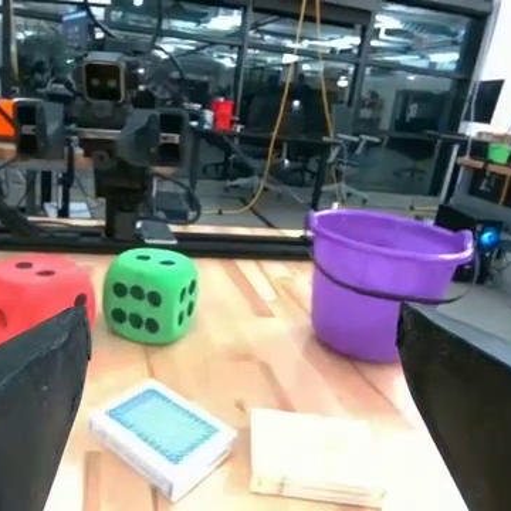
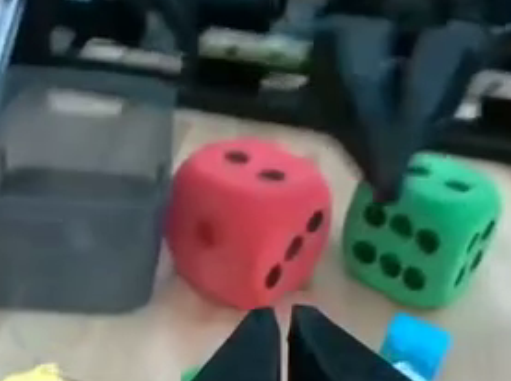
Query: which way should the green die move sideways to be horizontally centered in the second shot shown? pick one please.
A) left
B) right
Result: A
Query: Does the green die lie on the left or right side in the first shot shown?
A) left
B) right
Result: A
